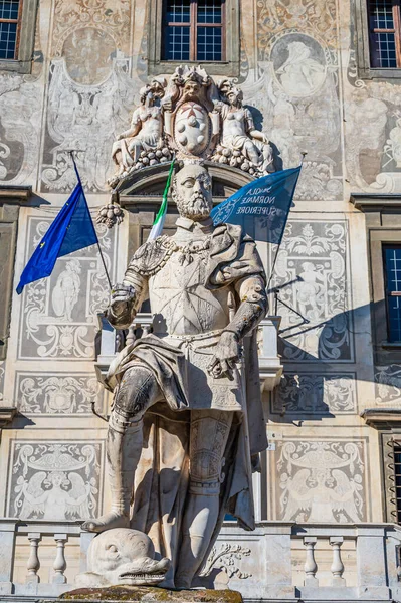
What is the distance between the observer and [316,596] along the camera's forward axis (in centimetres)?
1242

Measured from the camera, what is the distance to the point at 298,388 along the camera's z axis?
16.3 metres

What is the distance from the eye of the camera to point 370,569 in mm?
12609

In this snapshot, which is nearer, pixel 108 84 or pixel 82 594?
pixel 82 594

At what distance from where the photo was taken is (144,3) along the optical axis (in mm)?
18359

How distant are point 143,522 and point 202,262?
1603mm

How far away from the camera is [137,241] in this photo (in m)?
16.9

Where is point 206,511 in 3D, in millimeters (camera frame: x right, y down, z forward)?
(34, 1171, 6754)

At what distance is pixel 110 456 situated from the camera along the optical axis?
6.62 meters

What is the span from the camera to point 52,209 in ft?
56.2

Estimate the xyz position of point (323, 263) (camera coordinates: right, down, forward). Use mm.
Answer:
(1722, -529, 16969)

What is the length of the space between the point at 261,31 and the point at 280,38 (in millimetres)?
309

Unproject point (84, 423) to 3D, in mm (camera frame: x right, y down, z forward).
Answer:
(-1529, 1616, 15984)

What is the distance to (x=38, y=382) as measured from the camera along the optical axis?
1623cm

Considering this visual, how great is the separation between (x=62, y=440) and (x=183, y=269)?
9.02 metres

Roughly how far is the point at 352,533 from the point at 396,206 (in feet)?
19.3

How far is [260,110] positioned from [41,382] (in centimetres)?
515

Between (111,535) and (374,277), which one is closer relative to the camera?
(111,535)

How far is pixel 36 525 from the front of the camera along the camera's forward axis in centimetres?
1288

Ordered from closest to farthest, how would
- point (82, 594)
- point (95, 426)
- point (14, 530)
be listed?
point (82, 594) < point (14, 530) < point (95, 426)

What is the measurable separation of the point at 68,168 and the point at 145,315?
9.69ft

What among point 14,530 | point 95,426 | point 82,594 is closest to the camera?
point 82,594
